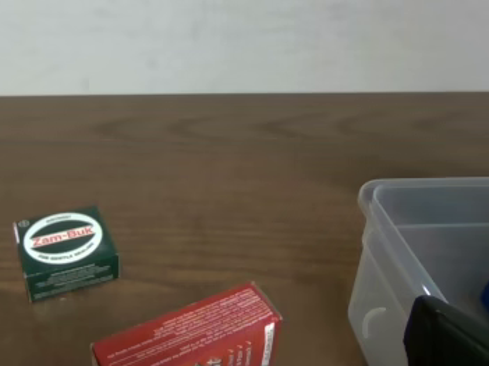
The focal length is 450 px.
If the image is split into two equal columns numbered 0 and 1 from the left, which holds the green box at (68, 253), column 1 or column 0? column 0
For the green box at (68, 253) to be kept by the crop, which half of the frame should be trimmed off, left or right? right
